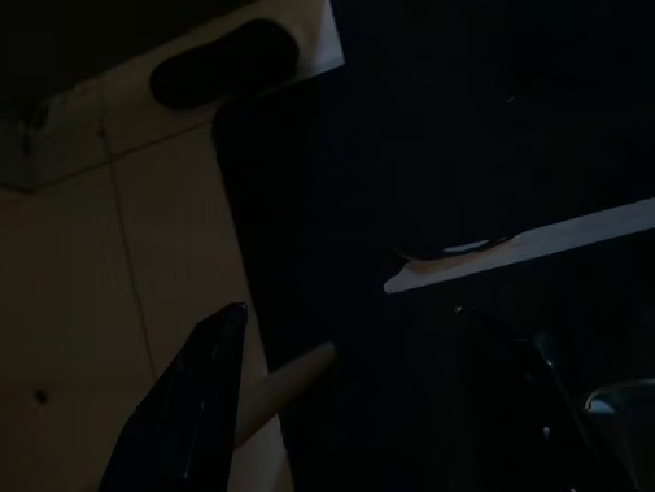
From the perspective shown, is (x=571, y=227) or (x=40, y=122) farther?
(x=40, y=122)

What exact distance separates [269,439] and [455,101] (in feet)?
1.682

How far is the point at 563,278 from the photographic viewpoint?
63.8 cm

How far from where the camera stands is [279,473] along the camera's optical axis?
0.720 metres

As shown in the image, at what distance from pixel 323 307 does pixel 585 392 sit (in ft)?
1.088

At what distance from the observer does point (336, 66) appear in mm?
721

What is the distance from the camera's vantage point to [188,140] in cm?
77.6

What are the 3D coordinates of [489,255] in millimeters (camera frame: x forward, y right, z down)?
(661, 199, 12)

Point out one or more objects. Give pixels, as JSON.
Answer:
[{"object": "pale tile floor", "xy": [43, 340]}]

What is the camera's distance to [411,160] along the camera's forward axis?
690 millimetres

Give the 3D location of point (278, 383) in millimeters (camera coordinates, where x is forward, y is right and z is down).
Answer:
(566, -53, 148)

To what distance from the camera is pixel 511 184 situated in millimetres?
658

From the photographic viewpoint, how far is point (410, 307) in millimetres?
683

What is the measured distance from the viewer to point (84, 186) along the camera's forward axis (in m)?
0.827

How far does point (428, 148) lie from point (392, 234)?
11.8cm

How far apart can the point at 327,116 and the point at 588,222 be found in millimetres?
351
